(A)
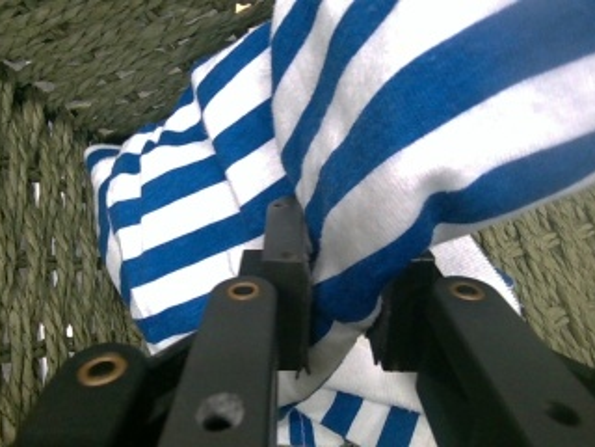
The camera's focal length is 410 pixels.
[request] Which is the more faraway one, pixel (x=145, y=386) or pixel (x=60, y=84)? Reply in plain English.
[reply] Between pixel (x=145, y=386) and pixel (x=60, y=84), the greater distance from the camera belongs to pixel (x=60, y=84).
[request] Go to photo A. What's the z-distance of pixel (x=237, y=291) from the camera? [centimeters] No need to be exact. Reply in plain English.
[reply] The camera is separated from pixel (x=237, y=291) by 7 centimetres.
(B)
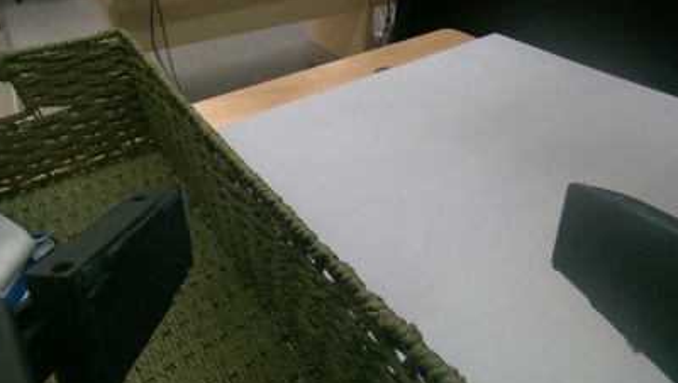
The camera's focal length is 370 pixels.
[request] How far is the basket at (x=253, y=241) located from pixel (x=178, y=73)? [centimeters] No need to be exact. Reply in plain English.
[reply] The basket at (x=253, y=241) and pixel (x=178, y=73) are 210 centimetres apart.
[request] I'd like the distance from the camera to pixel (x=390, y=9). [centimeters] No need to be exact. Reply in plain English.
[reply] By my estimate, pixel (x=390, y=9) is 194 centimetres from the camera.
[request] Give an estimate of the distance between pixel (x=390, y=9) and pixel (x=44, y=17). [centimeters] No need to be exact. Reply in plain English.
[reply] The direct distance between pixel (x=390, y=9) and pixel (x=44, y=17) works out to 245 centimetres.
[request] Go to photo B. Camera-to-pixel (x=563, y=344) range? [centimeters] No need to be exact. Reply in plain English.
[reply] The range from the camera to pixel (x=563, y=344) is 25 centimetres.
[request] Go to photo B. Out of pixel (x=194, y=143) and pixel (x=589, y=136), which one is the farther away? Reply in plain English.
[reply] Checking pixel (x=194, y=143) against pixel (x=589, y=136), the farther from the camera turns out to be pixel (x=589, y=136).
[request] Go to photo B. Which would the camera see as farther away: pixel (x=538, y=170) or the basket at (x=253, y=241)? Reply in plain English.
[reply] Of pixel (x=538, y=170) and the basket at (x=253, y=241), the one sitting further away is pixel (x=538, y=170).
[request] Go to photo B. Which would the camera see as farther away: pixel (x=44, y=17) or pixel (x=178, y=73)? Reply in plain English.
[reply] Of pixel (x=44, y=17) and pixel (x=178, y=73), the more distant from the viewpoint is pixel (x=44, y=17).
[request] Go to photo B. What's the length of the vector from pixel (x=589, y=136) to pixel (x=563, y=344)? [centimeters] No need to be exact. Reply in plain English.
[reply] Taking depth into account, pixel (x=589, y=136) and pixel (x=563, y=344) are 29 centimetres apart.
